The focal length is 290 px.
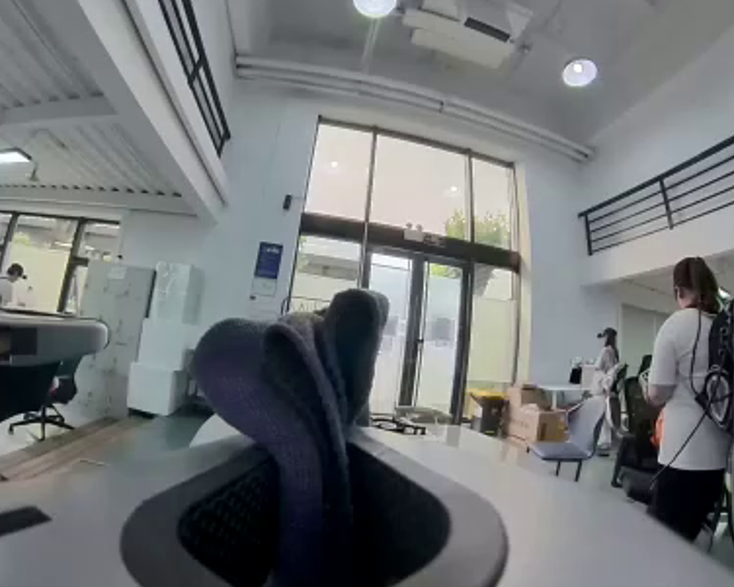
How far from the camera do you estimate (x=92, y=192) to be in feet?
9.25

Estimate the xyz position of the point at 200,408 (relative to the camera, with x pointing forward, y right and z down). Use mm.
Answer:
(2853, -1816, 1299)

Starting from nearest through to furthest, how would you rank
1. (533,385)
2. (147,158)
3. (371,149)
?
(147,158)
(533,385)
(371,149)

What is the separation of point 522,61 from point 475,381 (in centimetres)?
491.2

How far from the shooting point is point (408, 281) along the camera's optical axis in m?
3.99

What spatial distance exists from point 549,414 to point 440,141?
4.08 meters

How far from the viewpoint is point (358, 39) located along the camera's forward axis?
3746mm

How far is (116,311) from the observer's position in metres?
2.48

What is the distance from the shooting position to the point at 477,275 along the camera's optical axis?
4.23 m

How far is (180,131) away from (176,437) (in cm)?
255.2

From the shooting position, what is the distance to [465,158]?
14.586 feet

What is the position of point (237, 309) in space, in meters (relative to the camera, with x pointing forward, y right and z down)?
(3.157, -1.465, 0.183)

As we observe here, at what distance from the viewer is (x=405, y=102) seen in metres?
3.88

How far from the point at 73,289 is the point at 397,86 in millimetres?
5244

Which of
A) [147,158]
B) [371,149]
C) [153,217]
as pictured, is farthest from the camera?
[371,149]

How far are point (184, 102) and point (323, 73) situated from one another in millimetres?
2429

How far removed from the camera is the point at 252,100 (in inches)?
139.40

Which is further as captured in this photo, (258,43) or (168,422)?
(258,43)

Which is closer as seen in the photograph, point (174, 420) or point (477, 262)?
point (174, 420)

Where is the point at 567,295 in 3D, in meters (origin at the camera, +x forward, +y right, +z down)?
(4.202, 3.066, 0.039)

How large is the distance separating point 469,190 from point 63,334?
4846 mm

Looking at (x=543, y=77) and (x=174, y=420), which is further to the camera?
(x=543, y=77)

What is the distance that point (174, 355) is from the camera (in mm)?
2540
